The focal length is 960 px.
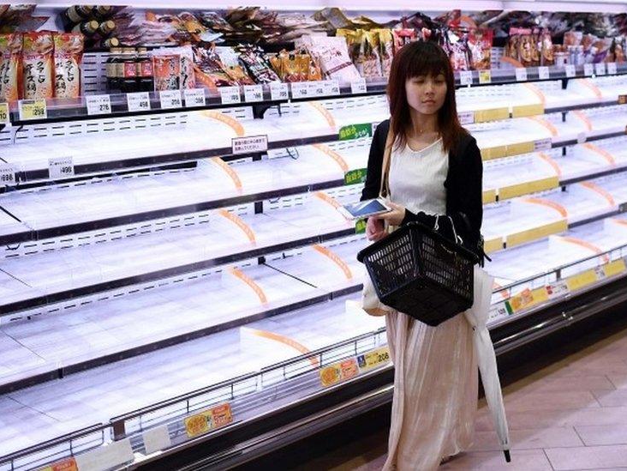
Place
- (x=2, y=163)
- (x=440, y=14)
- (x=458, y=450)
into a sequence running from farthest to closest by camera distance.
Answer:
(x=440, y=14) → (x=458, y=450) → (x=2, y=163)

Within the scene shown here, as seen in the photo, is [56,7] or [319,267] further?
[319,267]

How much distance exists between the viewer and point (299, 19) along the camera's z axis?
13.5 feet

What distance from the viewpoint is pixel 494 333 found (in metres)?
4.35

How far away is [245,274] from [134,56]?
1.06m

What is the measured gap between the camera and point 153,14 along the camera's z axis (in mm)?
3730

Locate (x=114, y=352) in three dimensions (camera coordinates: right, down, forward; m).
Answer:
(-0.66, 0.39, 3.21)

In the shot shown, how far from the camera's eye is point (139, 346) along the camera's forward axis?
10.7 ft

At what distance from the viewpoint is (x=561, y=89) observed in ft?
18.4

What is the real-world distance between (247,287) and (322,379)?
0.48 meters

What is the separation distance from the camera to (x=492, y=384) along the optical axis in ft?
10.8

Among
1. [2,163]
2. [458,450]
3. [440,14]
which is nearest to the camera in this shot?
[2,163]

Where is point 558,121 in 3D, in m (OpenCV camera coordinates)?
(1.43, -0.66, 5.59)

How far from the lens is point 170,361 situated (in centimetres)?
361

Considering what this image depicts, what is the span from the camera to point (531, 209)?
523 centimetres

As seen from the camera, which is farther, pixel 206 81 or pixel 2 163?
pixel 206 81

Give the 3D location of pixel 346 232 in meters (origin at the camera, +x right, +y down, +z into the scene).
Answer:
(0.14, -0.01, 4.04)

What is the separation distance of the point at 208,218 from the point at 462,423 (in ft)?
4.21

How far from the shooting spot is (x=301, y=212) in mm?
4118

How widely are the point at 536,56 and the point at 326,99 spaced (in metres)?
1.45

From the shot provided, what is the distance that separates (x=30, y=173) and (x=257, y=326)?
1.29 m

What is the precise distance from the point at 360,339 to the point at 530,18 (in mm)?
2408
